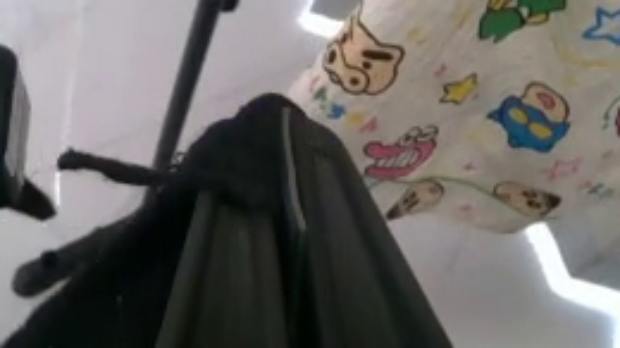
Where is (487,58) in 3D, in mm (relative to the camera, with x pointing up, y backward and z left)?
(61, -416, -91)

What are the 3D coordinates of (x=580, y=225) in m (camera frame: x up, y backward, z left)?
(-0.074, -1.193, -0.392)

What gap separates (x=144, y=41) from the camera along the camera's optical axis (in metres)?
1.226

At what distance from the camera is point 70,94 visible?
114.1cm

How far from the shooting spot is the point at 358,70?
40.1 centimetres

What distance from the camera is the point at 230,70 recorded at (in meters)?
1.243

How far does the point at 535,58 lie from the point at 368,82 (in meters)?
0.088

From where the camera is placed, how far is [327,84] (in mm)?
414

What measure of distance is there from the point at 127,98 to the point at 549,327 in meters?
0.709

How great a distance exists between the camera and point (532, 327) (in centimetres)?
116.3

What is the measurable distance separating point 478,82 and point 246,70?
33.47 inches

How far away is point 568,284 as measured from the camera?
1201 mm

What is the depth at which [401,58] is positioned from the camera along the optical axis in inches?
15.56

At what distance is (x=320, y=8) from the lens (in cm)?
134.2

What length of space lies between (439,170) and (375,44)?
0.449 ft

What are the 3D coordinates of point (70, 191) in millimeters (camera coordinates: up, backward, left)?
(-25, -1075, 344)
